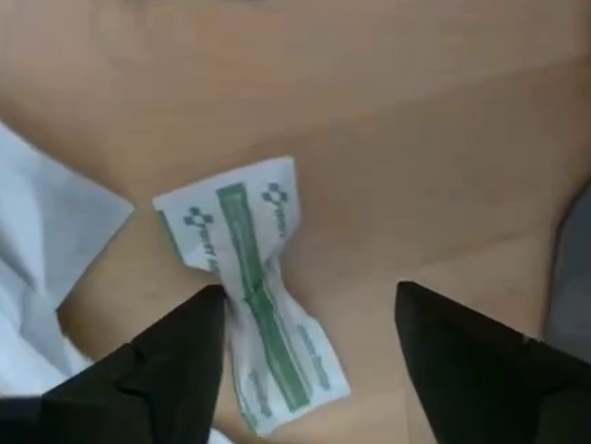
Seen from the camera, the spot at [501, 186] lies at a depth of 119 millimeters.
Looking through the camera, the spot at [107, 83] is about 85 millimeters away.
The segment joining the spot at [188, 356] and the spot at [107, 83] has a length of 54 millimeters.
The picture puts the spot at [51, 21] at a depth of 78 millimeters.
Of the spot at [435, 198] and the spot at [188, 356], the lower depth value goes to the spot at [188, 356].
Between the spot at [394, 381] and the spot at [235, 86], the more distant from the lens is the spot at [394, 381].
